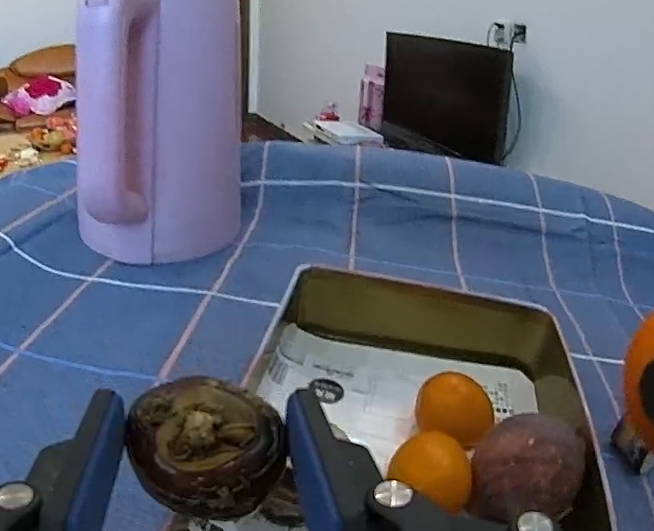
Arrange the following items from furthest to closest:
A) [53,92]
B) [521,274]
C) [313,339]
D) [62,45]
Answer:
1. [62,45]
2. [53,92]
3. [521,274]
4. [313,339]

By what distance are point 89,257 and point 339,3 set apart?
2.876 m

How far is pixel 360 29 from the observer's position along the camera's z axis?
2575 mm

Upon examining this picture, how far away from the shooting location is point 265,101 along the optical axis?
4129 millimetres

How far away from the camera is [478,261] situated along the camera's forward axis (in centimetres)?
40.5

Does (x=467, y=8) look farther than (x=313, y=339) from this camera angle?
Yes

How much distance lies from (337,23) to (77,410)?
9.954 feet

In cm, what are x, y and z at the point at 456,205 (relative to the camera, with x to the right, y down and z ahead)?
(12.0, -5.4, 43.4)

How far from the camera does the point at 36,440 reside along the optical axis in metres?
0.180

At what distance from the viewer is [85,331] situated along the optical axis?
26.0 centimetres

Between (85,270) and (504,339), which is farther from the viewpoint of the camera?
(85,270)

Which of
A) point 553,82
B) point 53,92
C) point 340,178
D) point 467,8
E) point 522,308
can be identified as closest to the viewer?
point 522,308

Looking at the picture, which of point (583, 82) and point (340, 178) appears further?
point (583, 82)

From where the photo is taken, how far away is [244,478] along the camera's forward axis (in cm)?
10.1

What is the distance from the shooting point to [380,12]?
7.747ft

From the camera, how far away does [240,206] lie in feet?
1.341

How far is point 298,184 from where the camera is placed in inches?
17.72

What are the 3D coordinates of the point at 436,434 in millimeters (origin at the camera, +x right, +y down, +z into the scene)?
(47, 67, 189)

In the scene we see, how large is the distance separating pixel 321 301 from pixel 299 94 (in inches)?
134.82

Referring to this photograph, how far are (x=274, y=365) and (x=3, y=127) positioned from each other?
126.02 inches

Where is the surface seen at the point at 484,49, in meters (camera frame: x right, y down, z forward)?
(0.599, -0.752, 1.562)

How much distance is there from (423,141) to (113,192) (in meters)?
1.862

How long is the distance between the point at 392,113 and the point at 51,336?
210.8 centimetres
